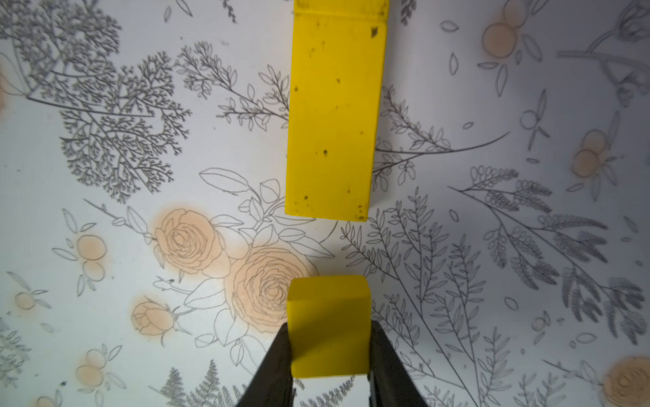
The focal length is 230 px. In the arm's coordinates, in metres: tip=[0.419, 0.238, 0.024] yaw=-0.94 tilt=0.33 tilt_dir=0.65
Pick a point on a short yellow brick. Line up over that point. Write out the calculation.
Short yellow brick: at (328, 337)
Going straight down, the gripper lands at: (329, 335)
Offset right in the picture ≈ 0.000 m
Offset up in the picture ≈ 0.008 m
Picture right, in the arm's axes = (cos(yaw), sin(yaw)) = (cos(-0.94), sin(-0.94)) = (0.590, -0.808)
Picture up, in the arm's axes = (-sin(yaw), cos(yaw)) = (0.808, 0.590)
Move = offset right × picture right + offset up × picture up = 0.000 × (0.590, -0.808) + 0.008 × (0.808, 0.590) = (0.006, 0.005) m
Target = tip + move = (0.419, 0.238) + (0.006, 0.005) = (0.425, 0.243) m
Length of the move = √(0.006² + 0.005²) = 0.008 m
Lined up before the move (within 0.02 m)? 0.008 < 0.02, so yes
